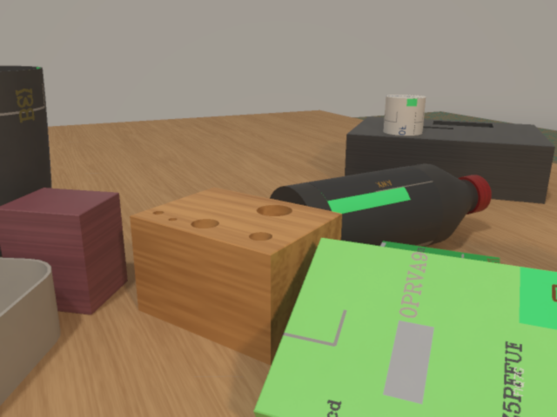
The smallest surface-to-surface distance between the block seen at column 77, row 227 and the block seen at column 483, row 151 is 11.1 inches.
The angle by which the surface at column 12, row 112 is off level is 87 deg.
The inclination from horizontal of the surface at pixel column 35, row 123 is 87 deg.
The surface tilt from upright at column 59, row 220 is 0 deg.
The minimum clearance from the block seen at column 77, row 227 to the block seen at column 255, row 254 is 0.9 inches.
